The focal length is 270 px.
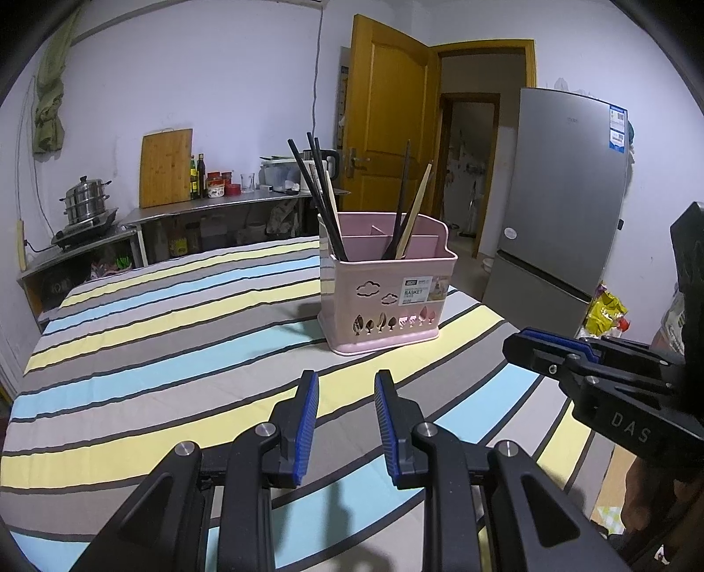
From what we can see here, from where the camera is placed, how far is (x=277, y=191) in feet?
4.480

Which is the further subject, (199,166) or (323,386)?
(199,166)

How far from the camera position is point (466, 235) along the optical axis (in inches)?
143.19

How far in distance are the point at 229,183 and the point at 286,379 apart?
1511 millimetres

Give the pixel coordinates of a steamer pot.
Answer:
[86, 203]

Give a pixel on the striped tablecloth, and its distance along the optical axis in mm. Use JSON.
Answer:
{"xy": [176, 352], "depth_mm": 276}

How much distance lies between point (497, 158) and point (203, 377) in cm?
313.2

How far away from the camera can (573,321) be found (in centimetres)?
78.6

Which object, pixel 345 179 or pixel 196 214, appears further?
pixel 345 179

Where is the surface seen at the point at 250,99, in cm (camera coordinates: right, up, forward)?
(-59.8, 127.0, 120.2)

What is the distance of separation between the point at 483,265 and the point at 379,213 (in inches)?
105.36

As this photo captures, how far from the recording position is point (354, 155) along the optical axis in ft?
4.651

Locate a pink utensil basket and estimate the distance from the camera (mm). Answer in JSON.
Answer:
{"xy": [385, 293], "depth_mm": 281}

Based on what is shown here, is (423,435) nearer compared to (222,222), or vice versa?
(423,435)

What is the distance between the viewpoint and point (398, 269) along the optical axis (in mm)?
268

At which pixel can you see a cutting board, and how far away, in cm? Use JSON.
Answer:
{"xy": [166, 167], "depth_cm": 109.6}

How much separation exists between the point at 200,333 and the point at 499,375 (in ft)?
1.229

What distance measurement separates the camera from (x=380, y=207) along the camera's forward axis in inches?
67.39

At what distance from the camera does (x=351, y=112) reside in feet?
4.145

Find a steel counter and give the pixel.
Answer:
[229, 199]

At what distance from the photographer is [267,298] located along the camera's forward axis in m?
0.396

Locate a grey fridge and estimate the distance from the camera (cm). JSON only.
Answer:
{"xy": [568, 194], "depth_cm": 68.6}

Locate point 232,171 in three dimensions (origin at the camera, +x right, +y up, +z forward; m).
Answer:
(-0.703, 0.826, 1.386)
